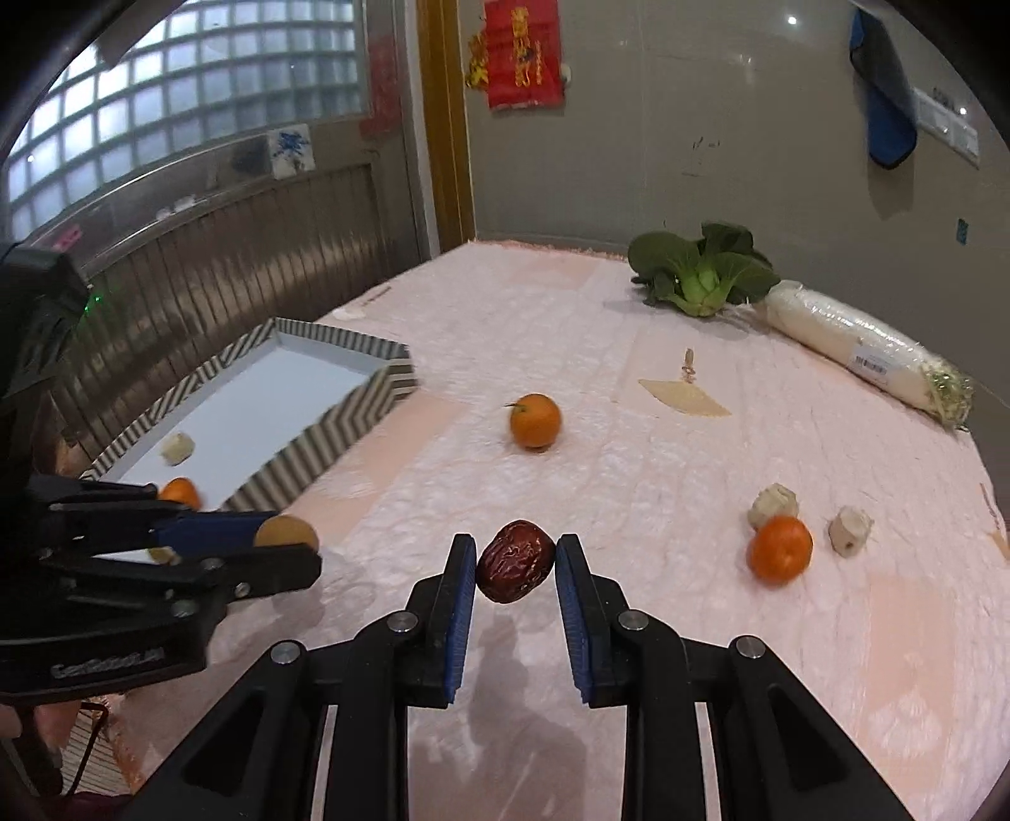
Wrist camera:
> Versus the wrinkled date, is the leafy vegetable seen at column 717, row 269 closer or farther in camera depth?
Farther
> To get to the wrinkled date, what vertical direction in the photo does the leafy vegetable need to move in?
Down
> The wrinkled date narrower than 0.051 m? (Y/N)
Y
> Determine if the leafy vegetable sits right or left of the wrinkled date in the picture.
Right
